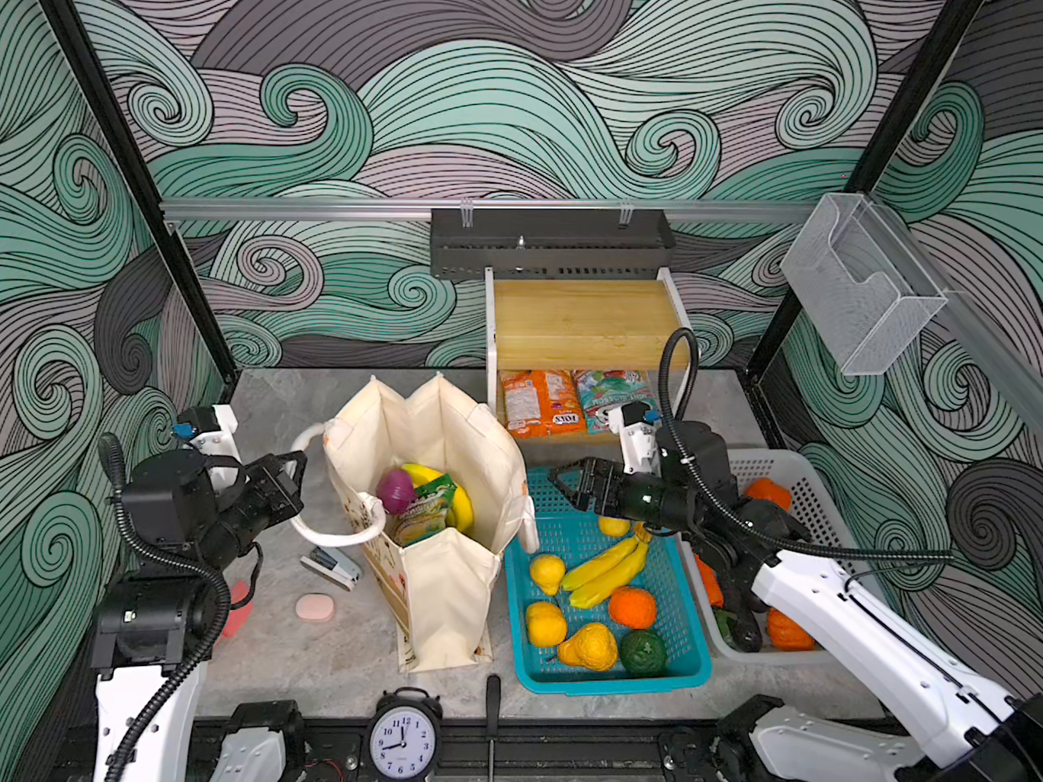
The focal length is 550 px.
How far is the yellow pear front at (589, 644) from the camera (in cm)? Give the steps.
Physical span ≈ 8.2 cm
Edge pixels: (561, 639), (617, 650)
Span in the image = sqrt((617 - 561)^2 + (650 - 639)^2) = 57 px
Distance from the camera = focal length * physical span / span in the image = 550 * 8.2 / 57 = 79.1 cm
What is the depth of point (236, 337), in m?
1.206
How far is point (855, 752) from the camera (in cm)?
52.0
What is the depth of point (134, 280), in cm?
93.9
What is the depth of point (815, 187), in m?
0.961
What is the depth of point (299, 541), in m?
0.612
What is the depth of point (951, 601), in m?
0.784
